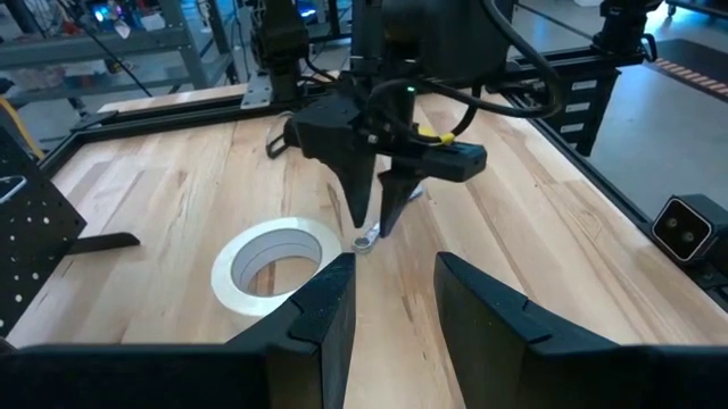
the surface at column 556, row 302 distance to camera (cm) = 30.5
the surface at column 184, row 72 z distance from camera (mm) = 2041
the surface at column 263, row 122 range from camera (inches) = 24.6
